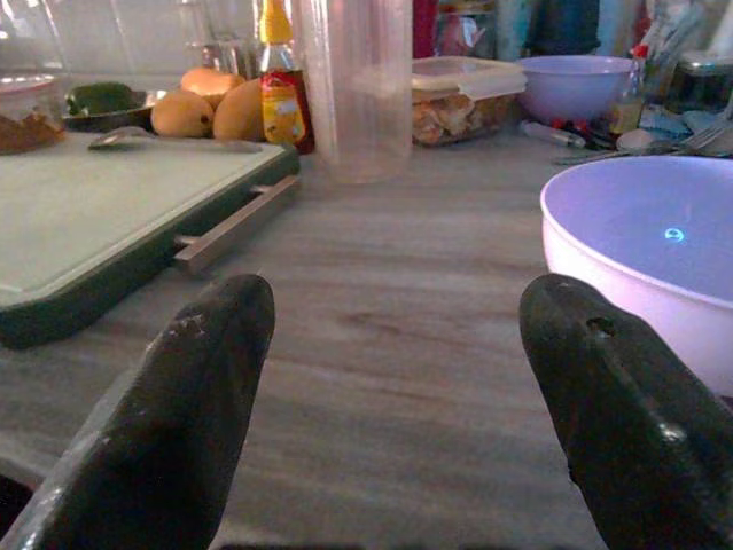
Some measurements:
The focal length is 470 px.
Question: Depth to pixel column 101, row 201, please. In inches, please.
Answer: 13.1 in

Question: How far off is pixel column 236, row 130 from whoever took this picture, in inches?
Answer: 18.6 in

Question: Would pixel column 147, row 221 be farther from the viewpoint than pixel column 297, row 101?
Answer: No

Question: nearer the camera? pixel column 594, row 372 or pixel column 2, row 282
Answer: Pixel column 594, row 372

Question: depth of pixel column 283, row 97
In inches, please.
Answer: 17.5 in

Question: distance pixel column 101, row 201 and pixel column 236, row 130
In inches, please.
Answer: 7.1 in

